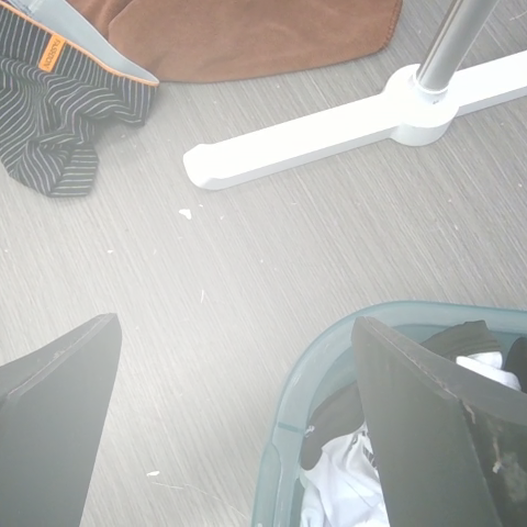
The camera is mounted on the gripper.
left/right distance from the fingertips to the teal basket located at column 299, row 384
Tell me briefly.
Maybe 1.3 inches right.
